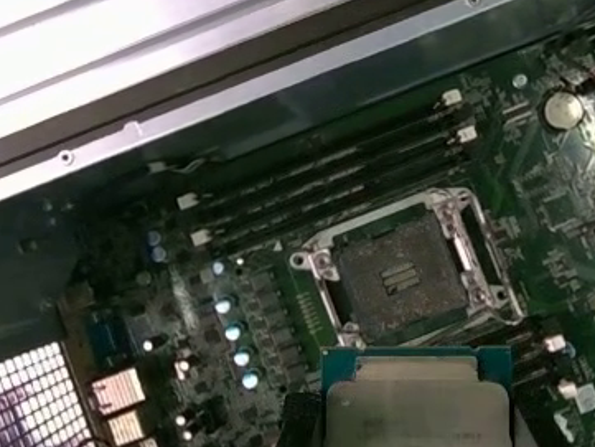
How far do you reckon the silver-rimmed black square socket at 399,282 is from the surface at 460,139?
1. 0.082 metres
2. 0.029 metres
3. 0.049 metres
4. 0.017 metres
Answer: 1. 0.082 metres
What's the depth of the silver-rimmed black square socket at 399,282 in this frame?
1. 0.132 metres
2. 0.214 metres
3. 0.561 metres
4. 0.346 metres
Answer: 4. 0.346 metres
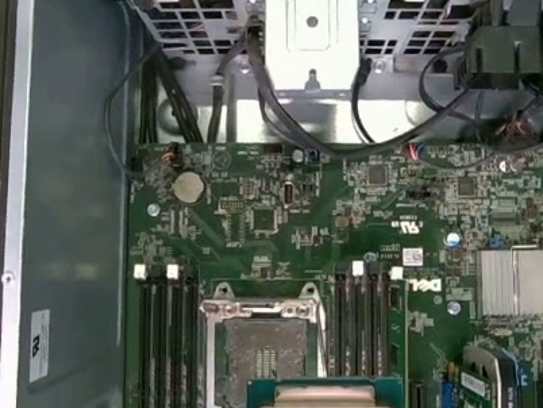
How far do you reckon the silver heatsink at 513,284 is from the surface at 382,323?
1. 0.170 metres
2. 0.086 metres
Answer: 2. 0.086 metres
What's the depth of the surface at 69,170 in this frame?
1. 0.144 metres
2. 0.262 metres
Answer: 2. 0.262 metres
